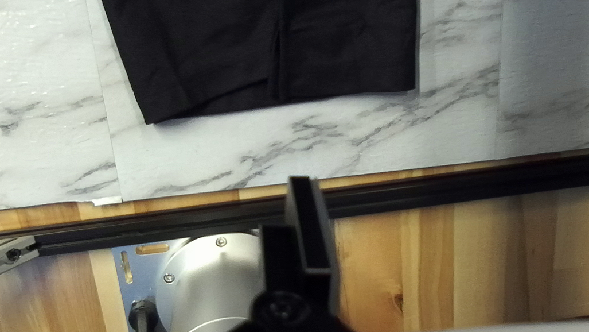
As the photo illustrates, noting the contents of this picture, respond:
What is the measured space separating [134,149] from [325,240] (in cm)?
37.8

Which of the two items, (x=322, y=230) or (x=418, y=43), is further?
(x=418, y=43)

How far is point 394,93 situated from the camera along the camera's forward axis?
1.591ft

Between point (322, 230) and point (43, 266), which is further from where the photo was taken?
point (43, 266)

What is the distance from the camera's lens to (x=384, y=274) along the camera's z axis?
1.786 ft

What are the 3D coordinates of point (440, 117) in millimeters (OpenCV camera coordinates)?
(115, -38, 497)

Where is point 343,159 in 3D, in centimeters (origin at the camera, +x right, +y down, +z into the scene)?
(3.9, -0.5, 49.8)

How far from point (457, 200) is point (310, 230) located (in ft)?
1.364

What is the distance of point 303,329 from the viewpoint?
0.100 metres

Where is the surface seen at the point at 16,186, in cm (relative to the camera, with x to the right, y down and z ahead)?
(-22.4, 1.6, 46.7)

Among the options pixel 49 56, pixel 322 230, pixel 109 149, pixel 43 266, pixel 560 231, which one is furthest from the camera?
pixel 560 231

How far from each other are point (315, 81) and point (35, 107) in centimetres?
21.6

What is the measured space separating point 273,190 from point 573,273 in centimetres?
28.4

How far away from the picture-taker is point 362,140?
1.621 ft

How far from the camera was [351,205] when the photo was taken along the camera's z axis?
0.503 meters

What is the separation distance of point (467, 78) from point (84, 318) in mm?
381

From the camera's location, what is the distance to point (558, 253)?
1.835 ft

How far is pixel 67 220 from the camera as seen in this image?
19.13 inches

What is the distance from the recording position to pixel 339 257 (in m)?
0.532

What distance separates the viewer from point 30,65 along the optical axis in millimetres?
439

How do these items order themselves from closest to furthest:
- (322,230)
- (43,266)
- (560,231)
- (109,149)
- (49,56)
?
(322,230) → (49,56) → (109,149) → (43,266) → (560,231)

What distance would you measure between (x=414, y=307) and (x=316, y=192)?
1.485 ft

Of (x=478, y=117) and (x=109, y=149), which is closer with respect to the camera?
(x=109, y=149)
